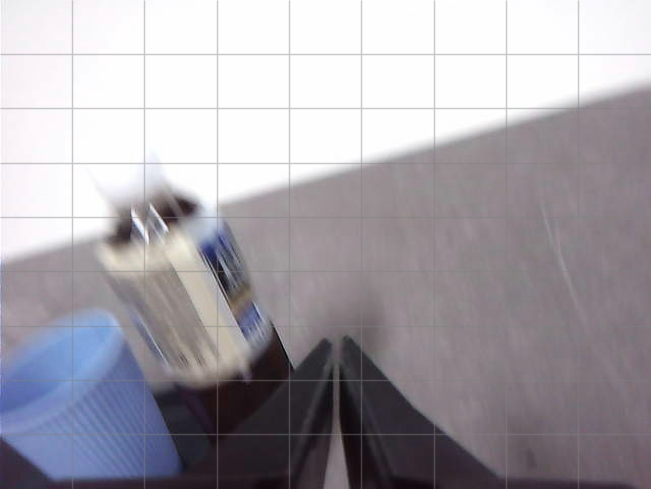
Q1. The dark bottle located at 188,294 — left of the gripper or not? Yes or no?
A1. Yes.

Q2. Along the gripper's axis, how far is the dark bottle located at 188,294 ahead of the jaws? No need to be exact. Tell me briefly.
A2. Something like 87mm.

